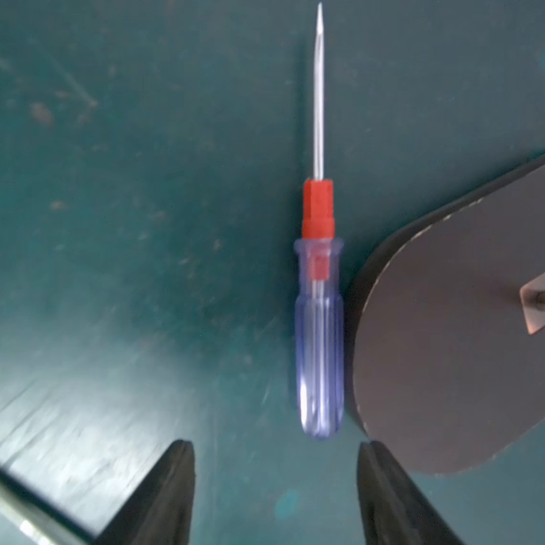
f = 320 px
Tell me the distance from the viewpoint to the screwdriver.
approximately 5.4 inches

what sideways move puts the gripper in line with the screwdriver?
right by 0.8 inches

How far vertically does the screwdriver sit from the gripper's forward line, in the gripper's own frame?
up by 0.7 inches

